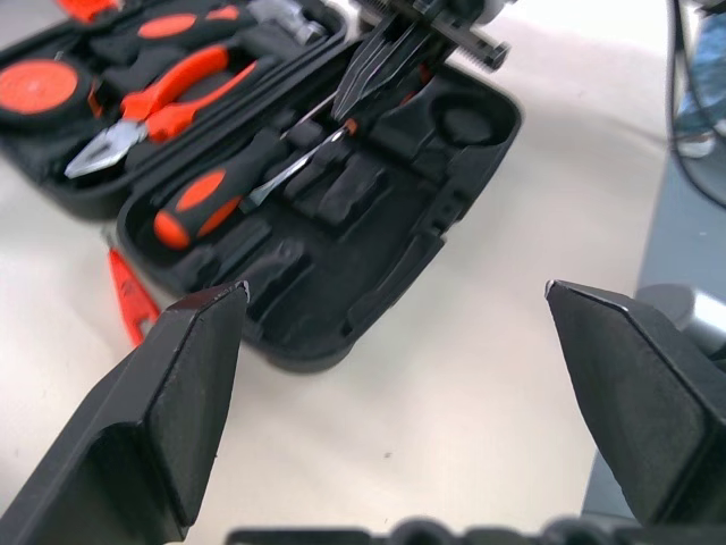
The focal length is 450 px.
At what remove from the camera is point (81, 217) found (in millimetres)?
240

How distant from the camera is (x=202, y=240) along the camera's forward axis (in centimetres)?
23.4

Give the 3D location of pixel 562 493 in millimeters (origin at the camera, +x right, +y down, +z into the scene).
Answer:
(91, 99, 203)

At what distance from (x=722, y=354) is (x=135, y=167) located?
440mm

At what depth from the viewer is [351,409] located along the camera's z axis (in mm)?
211

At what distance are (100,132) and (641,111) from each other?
0.398 metres

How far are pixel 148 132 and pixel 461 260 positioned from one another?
196mm

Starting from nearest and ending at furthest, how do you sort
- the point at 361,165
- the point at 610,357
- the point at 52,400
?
the point at 610,357 → the point at 52,400 → the point at 361,165

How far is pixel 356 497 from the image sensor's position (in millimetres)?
193

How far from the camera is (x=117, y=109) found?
274 mm

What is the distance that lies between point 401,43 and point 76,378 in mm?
249

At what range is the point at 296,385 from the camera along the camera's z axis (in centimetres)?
21.5

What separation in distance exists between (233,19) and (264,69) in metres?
0.064

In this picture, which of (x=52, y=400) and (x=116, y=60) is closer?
(x=52, y=400)

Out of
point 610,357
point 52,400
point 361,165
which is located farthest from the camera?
point 361,165

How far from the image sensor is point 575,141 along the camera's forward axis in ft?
1.096

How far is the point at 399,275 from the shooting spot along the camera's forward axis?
0.222 meters

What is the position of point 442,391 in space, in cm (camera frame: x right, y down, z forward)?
(3.9, 5.7, 22.1)

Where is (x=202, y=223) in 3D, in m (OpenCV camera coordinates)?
(-0.083, -0.028, 0.231)

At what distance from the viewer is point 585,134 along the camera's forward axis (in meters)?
0.339

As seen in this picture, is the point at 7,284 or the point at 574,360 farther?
the point at 7,284

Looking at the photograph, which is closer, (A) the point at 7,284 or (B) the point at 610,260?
(A) the point at 7,284

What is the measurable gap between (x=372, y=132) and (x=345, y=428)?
0.589 ft
